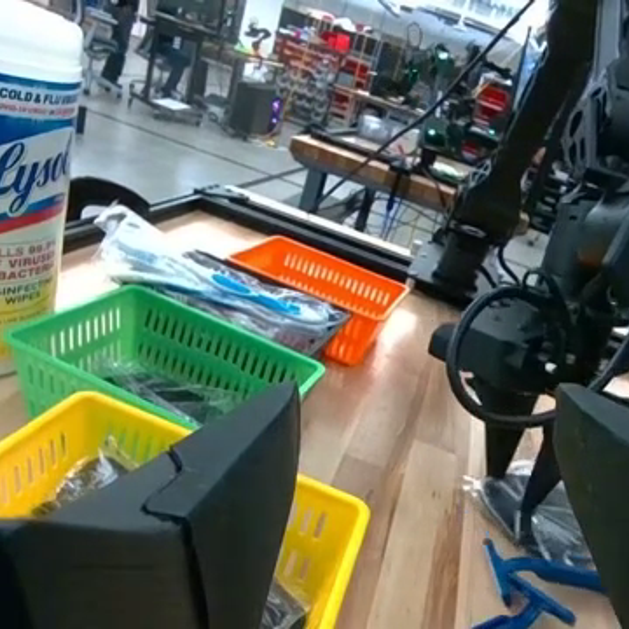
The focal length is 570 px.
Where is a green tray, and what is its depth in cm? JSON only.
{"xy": [135, 325], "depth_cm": 40.2}
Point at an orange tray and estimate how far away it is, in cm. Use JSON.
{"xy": [297, 264], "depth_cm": 61.0}
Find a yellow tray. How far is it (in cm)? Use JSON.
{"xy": [6, 481], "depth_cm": 23.7}
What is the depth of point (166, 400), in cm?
37.2
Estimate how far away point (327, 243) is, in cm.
81.8
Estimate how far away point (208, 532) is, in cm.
6.1
